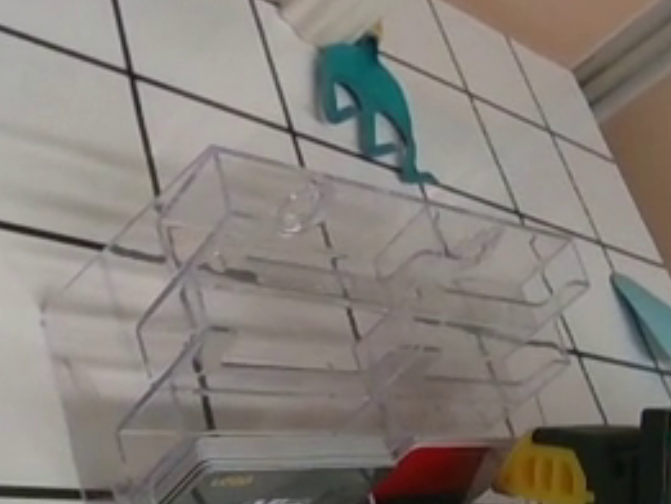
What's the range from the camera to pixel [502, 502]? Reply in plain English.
Somewhere near 45.6 cm.

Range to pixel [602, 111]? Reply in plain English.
92.5 cm from the camera.

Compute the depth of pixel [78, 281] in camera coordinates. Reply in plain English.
Maybe 36.2 cm.

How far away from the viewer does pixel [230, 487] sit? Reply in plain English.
I'd say 29.1 cm.

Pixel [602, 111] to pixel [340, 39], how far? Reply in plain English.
About 40.8 cm, straight-line.

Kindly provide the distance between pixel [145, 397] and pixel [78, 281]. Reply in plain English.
About 4.9 cm.

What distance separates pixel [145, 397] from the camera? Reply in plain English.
Around 35.2 cm.

